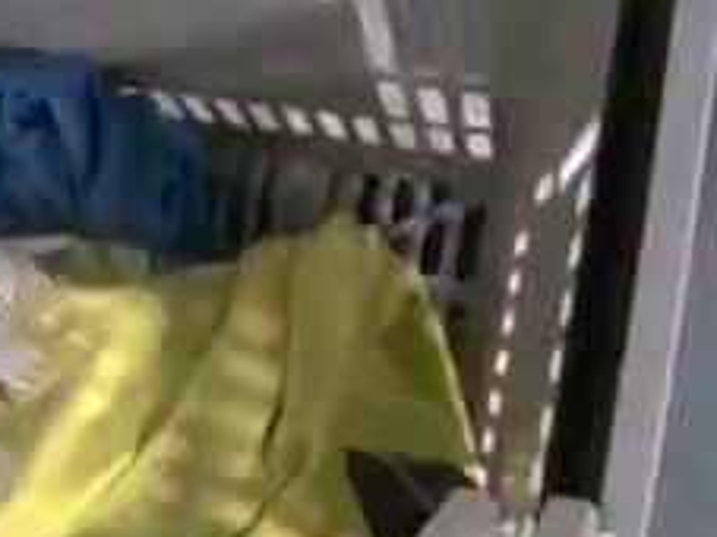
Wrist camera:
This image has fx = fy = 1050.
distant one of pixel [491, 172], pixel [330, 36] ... Pixel [491, 172]
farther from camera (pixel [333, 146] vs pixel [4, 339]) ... Pixel [333, 146]
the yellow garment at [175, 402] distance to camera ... 440 millimeters
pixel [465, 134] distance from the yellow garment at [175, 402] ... 170 millimeters
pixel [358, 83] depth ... 431 millimeters
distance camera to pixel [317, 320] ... 441 millimeters
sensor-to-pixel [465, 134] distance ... 469 millimeters
